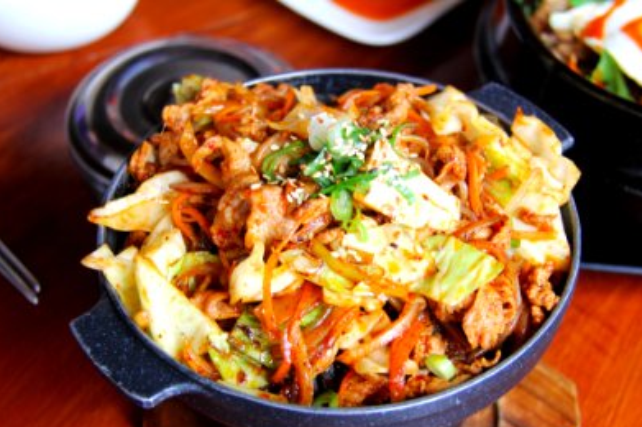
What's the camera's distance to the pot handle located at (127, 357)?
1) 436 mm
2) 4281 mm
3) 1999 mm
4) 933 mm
1

